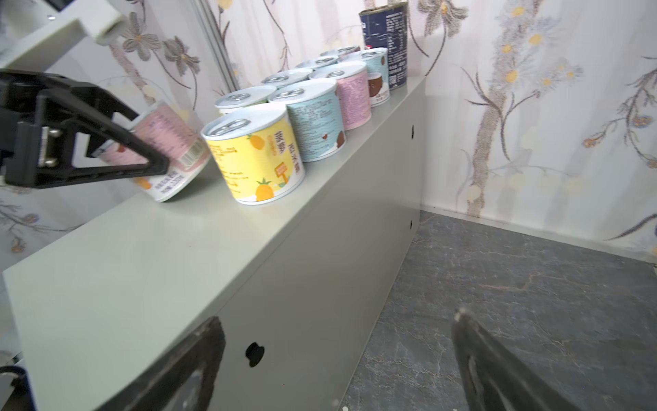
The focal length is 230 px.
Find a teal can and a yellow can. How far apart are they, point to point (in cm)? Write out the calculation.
Teal can: pixel (311, 100), depth: about 22.1 cm
Yellow can: pixel (249, 137), depth: about 17.8 cm
Gap in the image plane: about 6.1 cm
Depth gap = 22.1 - 17.8 = 4.3 cm
Straight-line distance = sqrt(gap in the image plane^2 + depth gap^2) = sqrt(6.1^2 + 4.3^2) = 7.5 cm
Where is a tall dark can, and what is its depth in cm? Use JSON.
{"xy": [384, 20], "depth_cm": 33.8}
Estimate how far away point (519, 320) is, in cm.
41.7
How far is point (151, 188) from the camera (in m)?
0.227
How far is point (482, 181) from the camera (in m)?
0.590
